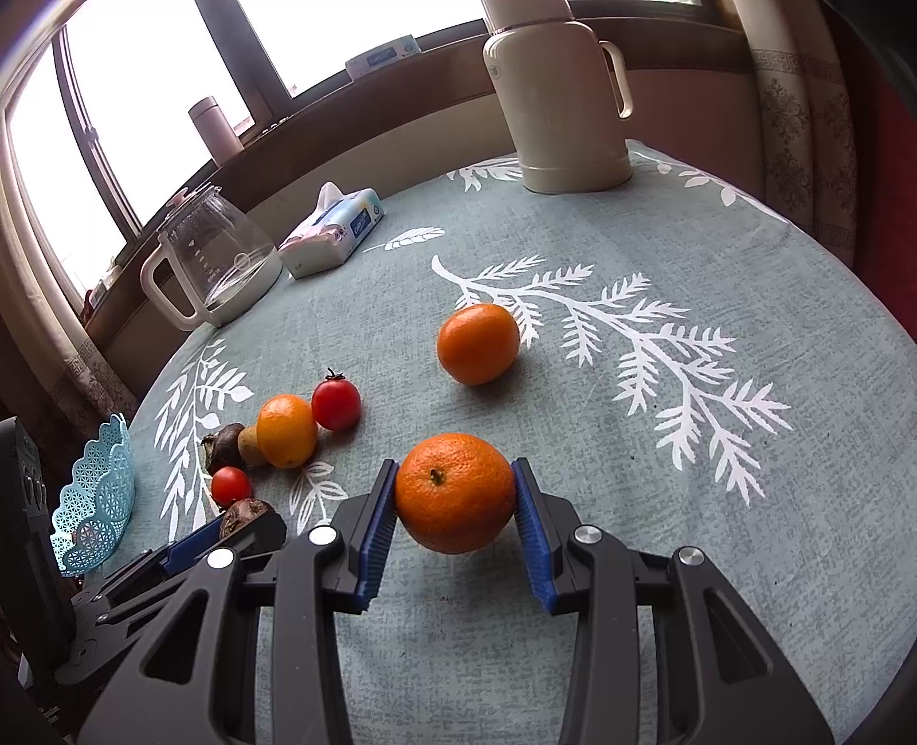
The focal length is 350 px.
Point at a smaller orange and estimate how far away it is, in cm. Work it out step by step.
Location: (479, 340)
Edge pixels: (439, 360), (517, 328)
Size in the image = √((517 − 439)² + (360 − 328)²) = 84 px
True size ≈ 4.1 cm
Depth = focal length × true size / size in the image = 350 × 4.1 / 84 = 17.1 cm
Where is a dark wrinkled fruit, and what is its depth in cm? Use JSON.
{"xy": [221, 449], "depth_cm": 18.8}
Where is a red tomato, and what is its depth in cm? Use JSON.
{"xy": [336, 407], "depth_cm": 18.6}
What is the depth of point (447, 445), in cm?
10.7
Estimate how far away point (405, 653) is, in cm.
10.1
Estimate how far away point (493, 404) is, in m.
0.168
